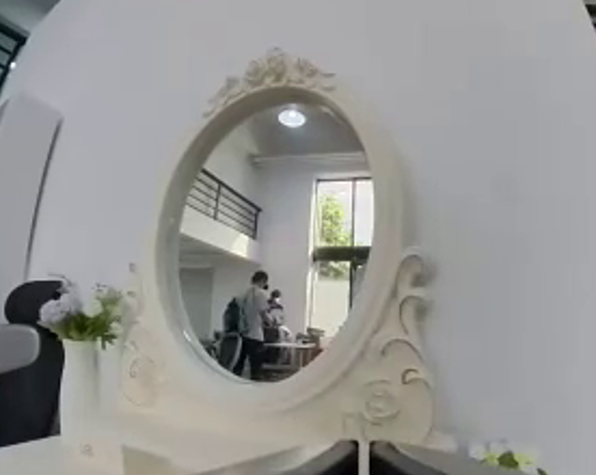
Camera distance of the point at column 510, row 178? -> Approx. 47.3 cm.
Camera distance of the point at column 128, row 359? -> Approx. 65.3 cm.
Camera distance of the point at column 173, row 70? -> Approx. 89.1 cm.
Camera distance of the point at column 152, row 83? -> Approx. 92.4 cm.
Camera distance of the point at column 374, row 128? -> Approx. 54.5 cm.
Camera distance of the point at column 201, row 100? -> Approx. 79.4 cm.
